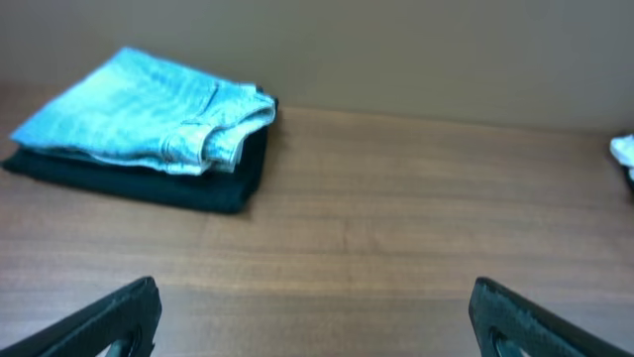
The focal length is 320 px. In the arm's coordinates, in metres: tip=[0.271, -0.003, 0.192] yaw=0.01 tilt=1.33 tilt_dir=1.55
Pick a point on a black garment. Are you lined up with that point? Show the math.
Black garment: pixel (214, 191)
Where the gripper would land if it went straight down: below the picture
Gap right in the picture ≈ -0.099 m
Gap up in the picture ≈ 0.228 m
Picture right, in the arm's axes = (cos(yaw), sin(yaw)) = (cos(0.01), sin(0.01)) = (1.000, 0.010)
Picture up, in the arm's axes = (-sin(yaw), cos(yaw)) = (-0.010, 1.000)
Move = gap right × picture right + gap up × picture up = -0.099 × (1.000, 0.010) + 0.228 × (-0.010, 1.000) = (-0.101, 0.227) m
Goal = tip + move = (0.271, -0.003) + (-0.101, 0.227) = (0.170, 0.224) m
Distance to move = √((-0.101)² + 0.227²) = 0.248 m
Lined up (within 0.02 m)? 0.248 ≥ 0.02, so no
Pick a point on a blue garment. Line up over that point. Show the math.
Blue garment: pixel (153, 114)
Where the gripper would land if it went straight down: below the picture
Gap right in the picture ≈ -0.200 m
Gap up in the picture ≈ 0.325 m
Picture right, in the arm's axes = (cos(yaw), sin(yaw)) = (cos(0.01), sin(0.01)) = (1.000, 0.010)
Picture up, in the arm's axes = (-sin(yaw), cos(yaw)) = (-0.010, 1.000)
Move = gap right × picture right + gap up × picture up = -0.200 × (1.000, 0.010) + 0.325 × (-0.010, 1.000) = (-0.203, 0.323) m
Goal = tip + move = (0.271, -0.003) + (-0.203, 0.323) = (0.068, 0.320) m
Distance to move = √((-0.203)² + 0.323²) = 0.381 m
Lined up before the move (within 0.02 m)? 0.381 ≥ 0.02, so no
